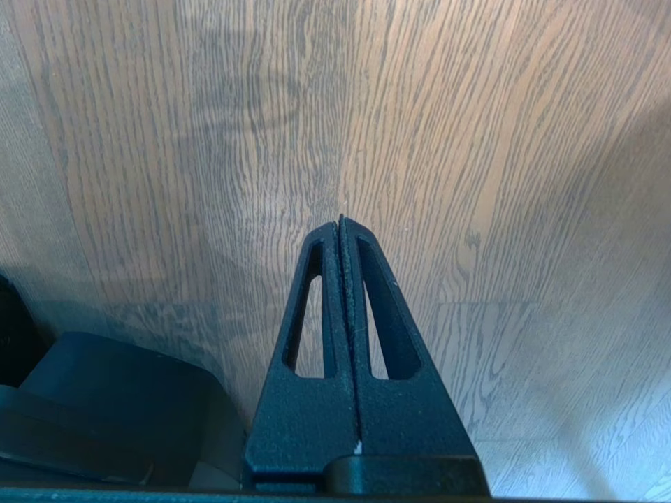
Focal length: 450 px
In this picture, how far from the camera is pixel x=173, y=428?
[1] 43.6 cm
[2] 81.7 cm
1

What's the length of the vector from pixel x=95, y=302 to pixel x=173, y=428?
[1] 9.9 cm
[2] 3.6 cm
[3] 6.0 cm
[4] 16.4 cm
4

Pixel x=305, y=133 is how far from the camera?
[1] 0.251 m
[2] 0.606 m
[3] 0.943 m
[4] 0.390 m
4

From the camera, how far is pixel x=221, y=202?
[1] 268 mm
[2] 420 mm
2

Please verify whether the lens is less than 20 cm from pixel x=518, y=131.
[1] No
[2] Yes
1

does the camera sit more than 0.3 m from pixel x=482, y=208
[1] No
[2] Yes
2

